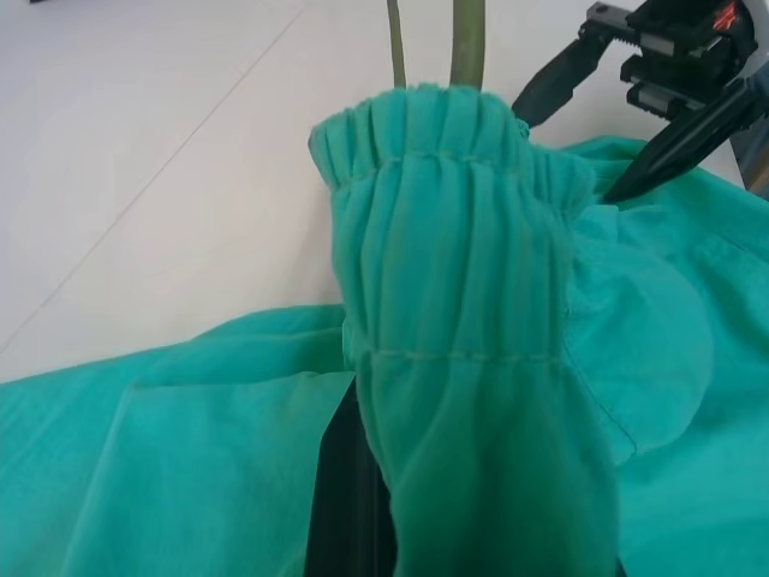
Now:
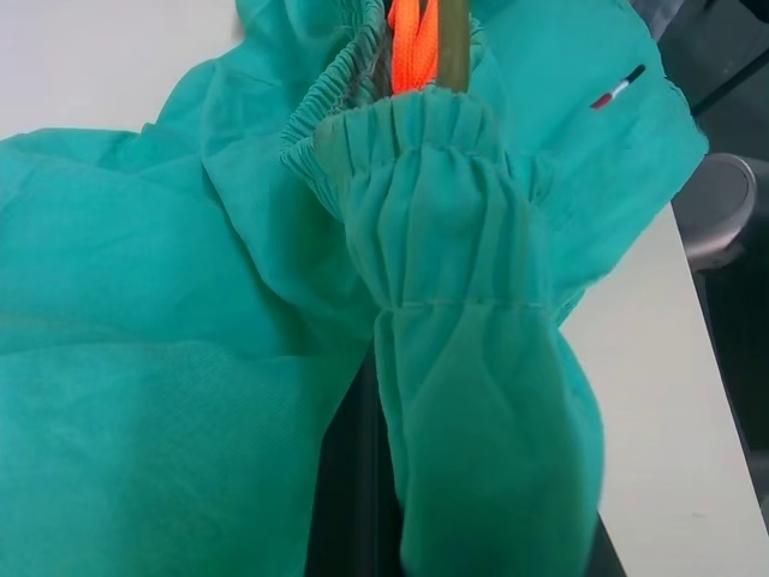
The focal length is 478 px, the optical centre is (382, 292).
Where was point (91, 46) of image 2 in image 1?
[320, 188]
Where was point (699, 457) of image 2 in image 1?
out of view
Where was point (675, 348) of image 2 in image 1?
out of view
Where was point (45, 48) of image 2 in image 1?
[288, 185]
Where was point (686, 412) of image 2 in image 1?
out of view
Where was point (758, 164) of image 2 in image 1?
out of view
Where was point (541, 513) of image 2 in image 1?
on the gripper
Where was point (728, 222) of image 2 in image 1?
out of view
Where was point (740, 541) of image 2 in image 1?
out of view
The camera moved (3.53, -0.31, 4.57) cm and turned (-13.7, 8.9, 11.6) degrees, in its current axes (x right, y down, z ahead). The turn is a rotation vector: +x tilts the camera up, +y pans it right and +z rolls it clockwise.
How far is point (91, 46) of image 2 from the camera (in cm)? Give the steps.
In image 1: (320, 188)
Lens distortion: small
Without the rotation = (320, 188) rotated by (13.7, -8.9, -11.6) degrees = (199, 78)
Shift in x = 199 − 91 = 108 px
Pixels from centre = 199 − 382 = -183 px
Depth = (focal length × move right − pixels from centre × move ahead) ÷ shift = (478 × 3.53 − (-183) × 4.57) ÷ 108 = (1687.34 − (-836.31)) ÷ 108 = 2523.65 ÷ 108 = 23.4 cm
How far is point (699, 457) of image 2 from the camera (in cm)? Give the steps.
In image 1: out of view, so can't triangulate
Depth ≈ 16.2 cm
